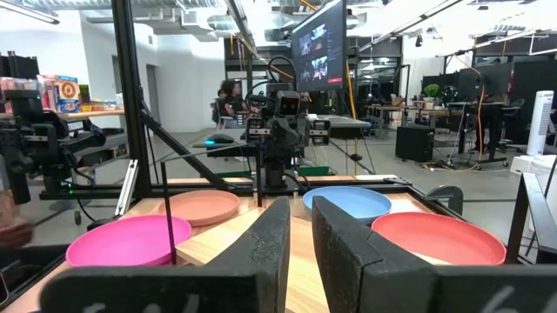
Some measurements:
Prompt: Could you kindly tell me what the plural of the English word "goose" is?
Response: Geese.

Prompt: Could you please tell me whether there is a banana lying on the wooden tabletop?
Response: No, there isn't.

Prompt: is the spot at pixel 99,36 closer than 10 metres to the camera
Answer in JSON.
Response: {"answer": true}

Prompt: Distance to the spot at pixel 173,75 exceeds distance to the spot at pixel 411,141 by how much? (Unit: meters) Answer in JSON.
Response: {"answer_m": 0.94}

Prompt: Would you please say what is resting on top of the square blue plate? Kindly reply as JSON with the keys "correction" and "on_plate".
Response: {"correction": "The blue plate is rounded, not square.", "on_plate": "nothing visible"}

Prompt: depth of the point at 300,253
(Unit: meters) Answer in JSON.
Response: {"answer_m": 0.40}

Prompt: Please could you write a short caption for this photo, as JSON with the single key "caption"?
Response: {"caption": "Colourful plates on a wooden table in a robotics workspace, seen past a dark gripper"}

